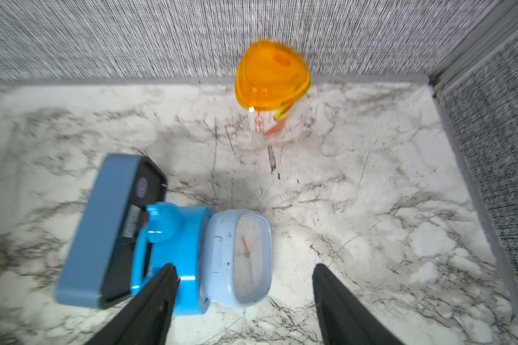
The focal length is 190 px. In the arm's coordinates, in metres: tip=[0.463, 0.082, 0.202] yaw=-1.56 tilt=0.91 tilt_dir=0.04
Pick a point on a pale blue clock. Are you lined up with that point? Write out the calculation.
Pale blue clock: at (236, 253)
Where the gripper would land if lowered straight down: (252, 272)
Gap right in the image ≈ -0.016 m
Gap up in the image ≈ 0.016 m
Image right, in the arm's axes = (cos(yaw), sin(yaw)) = (cos(-1.56), sin(-1.56)) = (0.011, -1.000)
Image up, in the arm's axes = (-sin(yaw), cos(yaw)) = (1.000, 0.011)
Move = gap right × image right + gap up × image up = -0.016 × (0.011, -1.000) + 0.016 × (1.000, 0.011) = (0.016, 0.016) m
New position = tip + move = (0.463, 0.082) + (0.016, 0.016) = (0.479, 0.098) m
Length of the move = √(0.016² + 0.016²) = 0.023 m
Lined up (within 0.02 m)? 0.023 ≥ 0.02, so no
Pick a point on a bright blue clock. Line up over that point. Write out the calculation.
Bright blue clock: at (174, 235)
Where the gripper would land if lowered straight down: (252, 272)
Gap right in the image ≈ -0.073 m
Gap up in the image ≈ 0.029 m
Image right, in the arm's axes = (cos(yaw), sin(yaw)) = (cos(-1.56), sin(-1.56)) = (0.011, -1.000)
Image up, in the arm's axes = (-sin(yaw), cos(yaw)) = (1.000, 0.011)
Move = gap right × image right + gap up × image up = -0.073 × (0.011, -1.000) + 0.029 × (1.000, 0.011) = (0.028, 0.073) m
New position = tip + move = (0.463, 0.082) + (0.028, 0.073) = (0.491, 0.155) m
Length of the move = √(0.028² + 0.073²) = 0.078 m
Lined up before the move (within 0.02 m)? 0.078 ≥ 0.02, so no
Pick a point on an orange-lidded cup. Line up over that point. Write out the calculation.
Orange-lidded cup: at (271, 78)
Where the gripper would land if lowered straight down: (252, 272)
Gap right in the image ≈ 0.025 m
Gap up in the image ≈ 0.204 m
Image right, in the arm's axes = (cos(yaw), sin(yaw)) = (cos(-1.56), sin(-1.56)) = (0.011, -1.000)
Image up, in the arm's axes = (-sin(yaw), cos(yaw)) = (1.000, 0.011)
Move = gap right × image right + gap up × image up = 0.025 × (0.011, -1.000) + 0.204 × (1.000, 0.011) = (0.204, -0.023) m
New position = tip + move = (0.463, 0.082) + (0.204, -0.023) = (0.667, 0.059) m
Length of the move = √(0.204² + (-0.023)²) = 0.205 m
Lined up before the move (within 0.02 m)? 0.205 ≥ 0.02, so no
